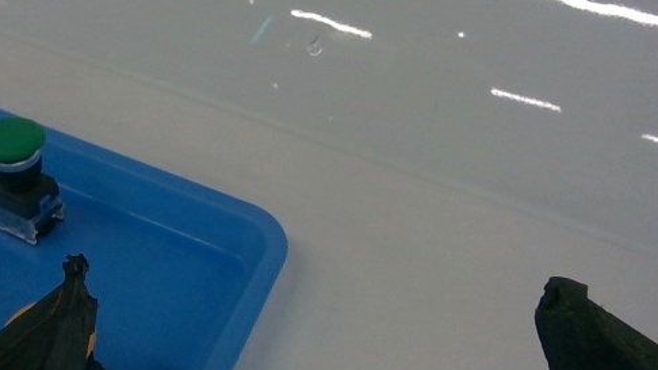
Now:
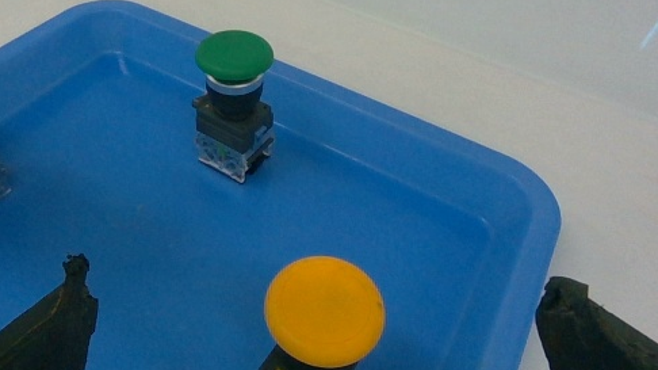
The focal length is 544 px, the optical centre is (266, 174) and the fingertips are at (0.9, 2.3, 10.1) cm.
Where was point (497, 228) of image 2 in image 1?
[247, 262]
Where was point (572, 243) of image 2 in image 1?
[312, 270]
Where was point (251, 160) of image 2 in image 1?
[40, 224]
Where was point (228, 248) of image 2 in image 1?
[16, 303]
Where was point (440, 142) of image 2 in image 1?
[200, 197]
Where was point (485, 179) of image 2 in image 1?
[236, 224]
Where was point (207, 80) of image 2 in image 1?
out of view
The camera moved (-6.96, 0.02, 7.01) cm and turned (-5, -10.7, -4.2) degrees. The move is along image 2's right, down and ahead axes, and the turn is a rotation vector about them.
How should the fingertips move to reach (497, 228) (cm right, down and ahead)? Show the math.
Match in image 1: (247, 262)
Lens distortion: small
Corrected for the turn = (247, 262) rotated by (5, 10.7, 4.2) degrees = (344, 216)
Disparity in x = 344 − 497 = -153 px
Pixels from centre = 344 − 266 = 78 px
Depth = (focal length × move right − pixels from centre × move ahead) ÷ disparity = (544 × (-6.96) − 78 × 7.01) ÷ (-153) = (-3786.24 − 546.78) ÷ (-153) = -4333.02 ÷ (-153) = 28.3 cm
Right of the camera = (x − centre x) × depth ÷ focal length = (497 − 266) × 28.3 ÷ 544 = 12.0 cm
Down from the camera = (y − centre y) × depth ÷ focal length = (228 − 174) × 28.3 ÷ 544 = 2.8 cm
Offset = (right, down, depth) − fingertips = (12.0, 2.8, 28.3) − (0.9, 2.3, 10.1) = (11.1, 0.5, 18.2) cm
Between the fingers? no
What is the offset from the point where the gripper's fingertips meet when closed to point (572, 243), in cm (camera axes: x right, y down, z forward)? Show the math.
Match in image 1: (312, 270)
Lens distortion: small
Corrected for the turn = (312, 270) rotated by (5, 10.7, 4.2) degrees = (410, 231)
Disparity in x = 410 − 572 = -162 px
Pixels from centre = 410 − 266 = 144 px
Depth = (focal length × move right − pixels from centre × move ahead) ÷ disparity = (544 × (-6.96) − 144 × 7.01) ÷ (-162) = (-3786.24 − 1009.44) ÷ (-162) = -4795.68 ÷ (-162) = 29.6 cm
Right of the camera ≈ 16.8 cm
Down from the camera ≈ 3.8 cm
Offset = (right, down, depth) − fingertips = (16.8, 3.8, 29.6) − (0.9, 2.3, 10.1) = (15.9, 1.5, 19.5) cm
Between the fingers? no
